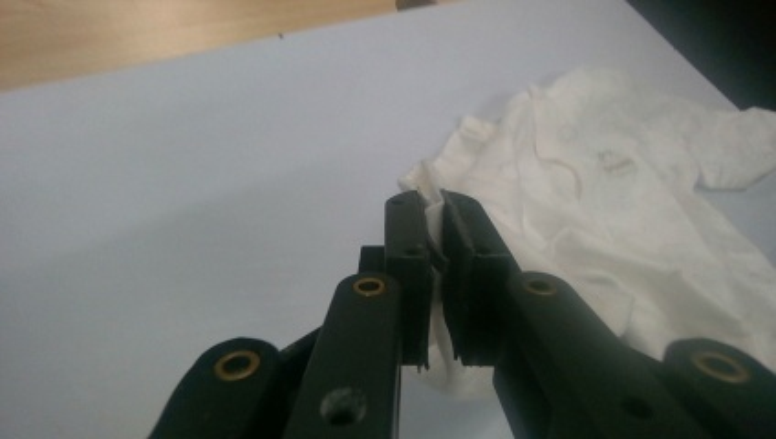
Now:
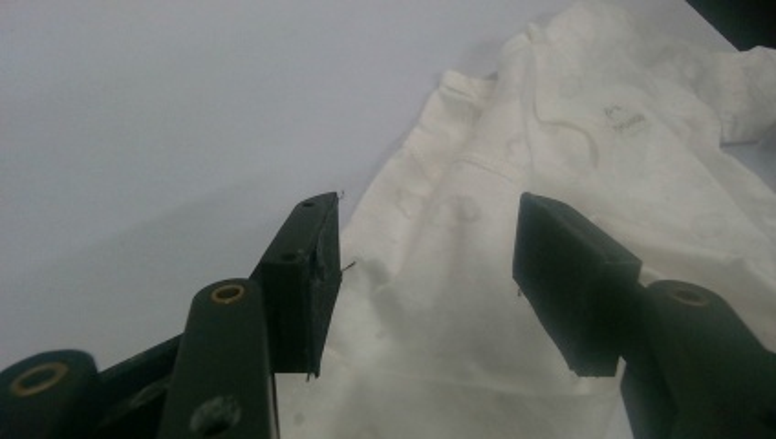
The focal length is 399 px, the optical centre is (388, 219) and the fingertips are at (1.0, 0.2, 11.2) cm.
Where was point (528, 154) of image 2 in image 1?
[516, 178]
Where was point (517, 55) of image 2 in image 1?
[517, 108]
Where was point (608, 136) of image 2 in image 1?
[595, 174]
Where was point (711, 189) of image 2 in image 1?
[681, 223]
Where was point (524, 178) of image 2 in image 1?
[512, 196]
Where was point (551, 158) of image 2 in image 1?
[544, 187]
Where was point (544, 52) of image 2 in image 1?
[542, 106]
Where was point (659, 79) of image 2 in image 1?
[652, 131]
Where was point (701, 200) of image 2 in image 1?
[672, 231]
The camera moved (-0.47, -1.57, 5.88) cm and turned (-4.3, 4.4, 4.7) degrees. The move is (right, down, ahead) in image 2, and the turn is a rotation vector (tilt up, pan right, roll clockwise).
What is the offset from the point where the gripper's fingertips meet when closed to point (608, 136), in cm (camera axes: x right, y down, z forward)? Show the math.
Same point in image 1: (595, 174)
Lens distortion: small
Without the rotation = (595, 174) rotated by (4.3, -4.4, -4.7) degrees = (554, 130)
Shift in x = 554 - 608 = -54 px
Pixels from centre = 554 - 388 = 166 px
Depth = (focal length * move right - pixels from centre * move ahead) / shift = (399 * (-0.47) - 166 * 5.88) / (-54) = (-187.53 - 976.08) / (-54) = -1163.61 / (-54) = 21.5 cm
Right of the camera = (x - centre x) * depth / focal length = (608 - 388) * 21.5 / 399 = 11.9 cm
Down from the camera = (y - centre y) * depth / focal length = (136 - 219) * 21.5 / 399 = -4.5 cm
Offset = (right, down, depth) - fingertips = (11.9, -4.5, 21.5) - (1.0, 0.2, 11.2) = (10.9, -4.7, 10.3) cm
Between the fingers? no
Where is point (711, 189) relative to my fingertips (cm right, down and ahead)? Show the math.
Same point in image 1: (681, 223)
Lens distortion: small
Without the rotation = (681, 223) rotated by (4.3, -4.4, -4.7) degrees = (636, 172)
Shift in x = 636 - 711 = -75 px
Pixels from centre = 636 - 388 = 248 px
Depth = (focal length * move right - pixels from centre * move ahead) / shift = (399 * (-0.47) - 248 * 5.88) / (-75) = (-187.53 - 1458.24) / (-75) = -1645.77 / (-75) = 21.9 cm
Right of the camera ~ 17.9 cm
Down from the camera ~ -1.7 cm
Offset = (right, down, depth) - fingertips = (17.9, -1.7, 21.9) - (1.0, 0.2, 11.2) = (16.9, -1.9, 10.7) cm
Between the fingers? no
